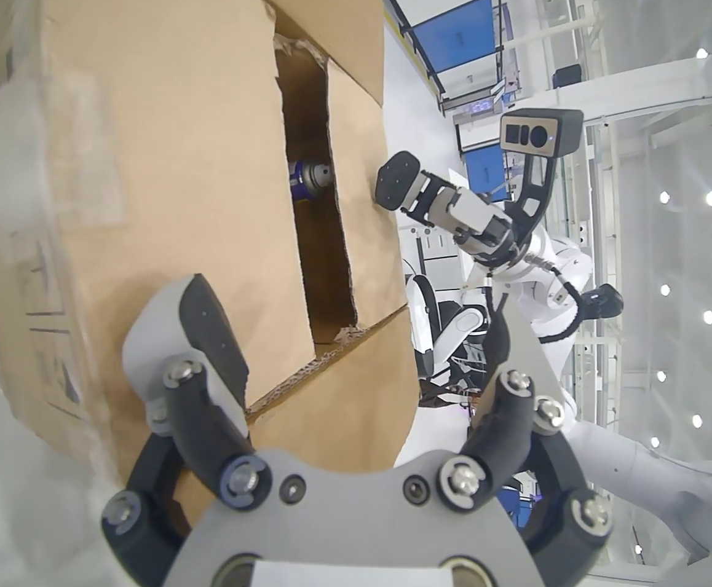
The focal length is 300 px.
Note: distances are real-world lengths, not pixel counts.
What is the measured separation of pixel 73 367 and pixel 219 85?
13.9cm

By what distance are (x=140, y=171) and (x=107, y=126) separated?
0.057 ft

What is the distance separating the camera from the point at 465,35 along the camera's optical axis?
11.697 feet

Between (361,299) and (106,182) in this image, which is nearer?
(106,182)

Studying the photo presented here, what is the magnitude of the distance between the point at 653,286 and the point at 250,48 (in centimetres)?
978.9

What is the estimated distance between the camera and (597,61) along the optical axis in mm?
5855

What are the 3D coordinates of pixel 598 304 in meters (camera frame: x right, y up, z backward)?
(1.413, -0.067, -1.661)

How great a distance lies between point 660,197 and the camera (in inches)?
250.97

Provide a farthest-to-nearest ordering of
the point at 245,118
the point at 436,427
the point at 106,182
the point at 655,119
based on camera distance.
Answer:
the point at 655,119
the point at 436,427
the point at 245,118
the point at 106,182

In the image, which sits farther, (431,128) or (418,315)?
(431,128)

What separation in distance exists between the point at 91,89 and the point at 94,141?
0.70 inches

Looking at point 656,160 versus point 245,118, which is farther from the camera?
point 656,160

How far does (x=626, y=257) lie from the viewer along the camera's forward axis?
6970mm

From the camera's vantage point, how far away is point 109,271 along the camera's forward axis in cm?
9.9

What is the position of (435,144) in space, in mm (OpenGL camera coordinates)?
(1277, 2404, -4616)

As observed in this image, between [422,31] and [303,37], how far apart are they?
174.90 inches

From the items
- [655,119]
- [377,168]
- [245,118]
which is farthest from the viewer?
[655,119]

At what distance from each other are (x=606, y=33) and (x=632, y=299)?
6.226 m

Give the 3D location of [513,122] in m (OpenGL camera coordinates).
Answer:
(0.148, 0.162, -0.265)

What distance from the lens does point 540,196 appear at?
28.3 cm

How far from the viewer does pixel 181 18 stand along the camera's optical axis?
0.386 ft

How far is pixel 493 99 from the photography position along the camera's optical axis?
223.23 inches

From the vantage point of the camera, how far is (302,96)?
26.8cm
